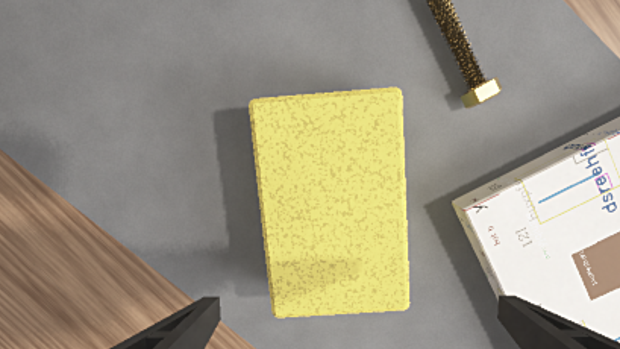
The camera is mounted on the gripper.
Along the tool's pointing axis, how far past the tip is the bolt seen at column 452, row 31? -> Approximately 8.6 cm.
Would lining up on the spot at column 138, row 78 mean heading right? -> No.
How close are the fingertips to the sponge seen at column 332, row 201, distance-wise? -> Approximately 6.4 cm.
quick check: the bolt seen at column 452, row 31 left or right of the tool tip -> Right.
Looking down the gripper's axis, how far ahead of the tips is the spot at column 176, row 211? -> Approximately 9.8 cm.
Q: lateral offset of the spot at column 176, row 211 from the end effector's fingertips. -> Left 8.7 cm.
